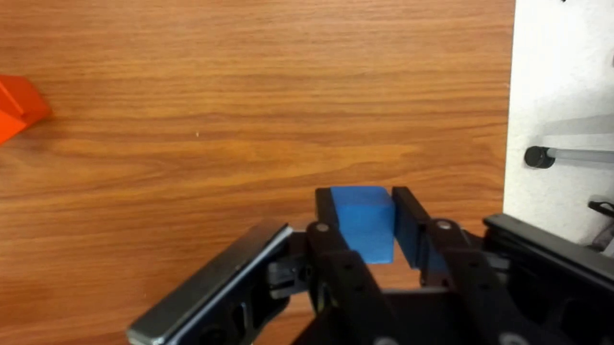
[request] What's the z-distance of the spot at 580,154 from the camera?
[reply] I'd estimate 41.3in.
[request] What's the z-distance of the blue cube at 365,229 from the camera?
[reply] I'd estimate 6.3in.
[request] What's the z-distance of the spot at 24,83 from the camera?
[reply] I'd estimate 9.5in.
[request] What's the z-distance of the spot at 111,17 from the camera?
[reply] I'd estimate 9.7in.
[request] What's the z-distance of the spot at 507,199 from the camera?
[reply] I'd estimate 45.8in.
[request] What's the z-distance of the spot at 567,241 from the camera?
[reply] I'd estimate 4.5in.
